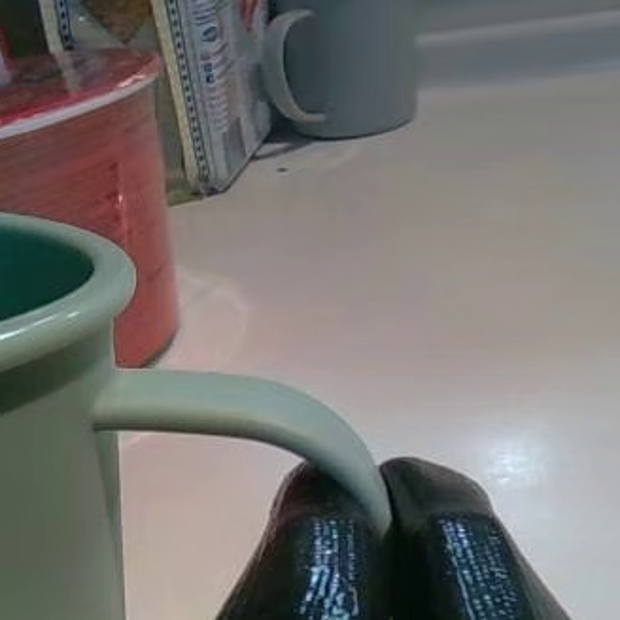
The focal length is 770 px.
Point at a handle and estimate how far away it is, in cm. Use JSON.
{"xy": [144, 399], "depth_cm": 8.8}
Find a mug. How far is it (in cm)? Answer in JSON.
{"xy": [333, 78], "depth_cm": 42.4}
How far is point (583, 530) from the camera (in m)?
0.16
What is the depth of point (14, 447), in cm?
7.6
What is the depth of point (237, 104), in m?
0.39
